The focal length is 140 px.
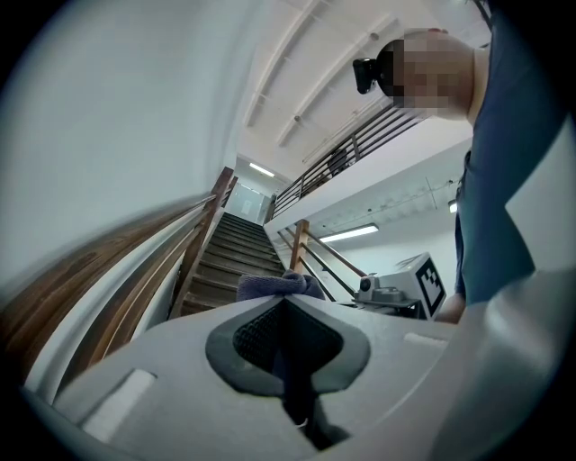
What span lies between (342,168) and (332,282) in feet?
7.235

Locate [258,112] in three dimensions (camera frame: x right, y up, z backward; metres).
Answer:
(-0.878, 3.700, -3.415)

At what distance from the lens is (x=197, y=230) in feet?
3.895

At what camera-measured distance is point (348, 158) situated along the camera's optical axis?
1.715 metres

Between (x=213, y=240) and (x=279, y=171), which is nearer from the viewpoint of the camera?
(x=213, y=240)

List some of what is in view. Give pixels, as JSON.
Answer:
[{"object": "cloth", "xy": [278, 287]}, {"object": "handrail", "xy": [108, 262]}]

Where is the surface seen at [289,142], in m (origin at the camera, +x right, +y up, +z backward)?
(0.088, 3.075, -4.286)

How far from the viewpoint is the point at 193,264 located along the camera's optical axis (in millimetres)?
1122

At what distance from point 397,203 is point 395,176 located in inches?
31.41

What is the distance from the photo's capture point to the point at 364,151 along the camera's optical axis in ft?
5.284

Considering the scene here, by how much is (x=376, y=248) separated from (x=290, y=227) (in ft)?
5.160

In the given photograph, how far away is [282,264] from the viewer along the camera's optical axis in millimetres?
2110

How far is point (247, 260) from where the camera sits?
1772mm

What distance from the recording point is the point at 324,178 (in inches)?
88.83

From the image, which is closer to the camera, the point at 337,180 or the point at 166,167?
the point at 166,167

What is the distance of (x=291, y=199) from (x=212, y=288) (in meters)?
2.697

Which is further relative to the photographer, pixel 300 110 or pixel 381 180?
pixel 300 110

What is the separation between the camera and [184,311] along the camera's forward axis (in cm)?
73.5
